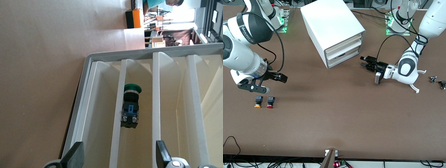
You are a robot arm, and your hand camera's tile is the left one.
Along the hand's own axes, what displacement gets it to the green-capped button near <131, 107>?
0.5 in to the right, then 0.6 in up, then 4.6 in forward
